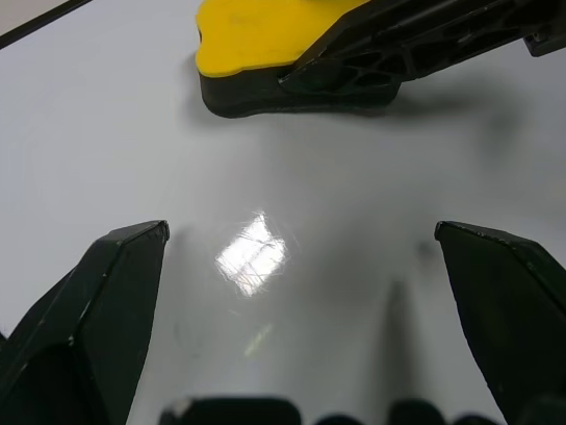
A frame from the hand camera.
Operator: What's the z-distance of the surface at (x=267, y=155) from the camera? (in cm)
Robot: 13.4
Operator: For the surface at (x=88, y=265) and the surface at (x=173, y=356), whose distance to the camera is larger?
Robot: surface at (x=173, y=356)
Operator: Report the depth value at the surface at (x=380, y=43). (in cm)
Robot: 10.5
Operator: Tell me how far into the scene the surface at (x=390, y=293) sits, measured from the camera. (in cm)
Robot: 11.6
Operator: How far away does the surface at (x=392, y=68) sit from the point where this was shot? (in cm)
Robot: 11.5
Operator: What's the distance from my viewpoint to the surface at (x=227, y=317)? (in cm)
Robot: 10.9
